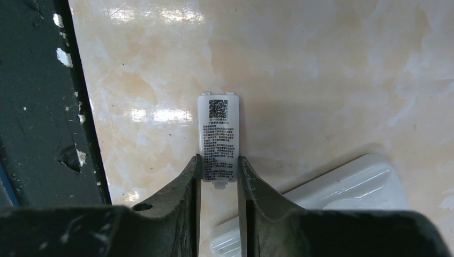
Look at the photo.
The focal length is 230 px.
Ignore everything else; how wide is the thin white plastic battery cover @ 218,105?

2.4 centimeters

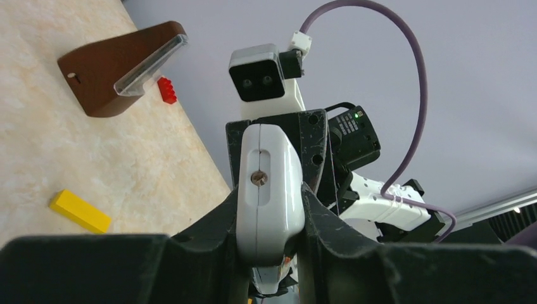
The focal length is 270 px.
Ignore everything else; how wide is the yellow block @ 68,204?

2.7 centimeters

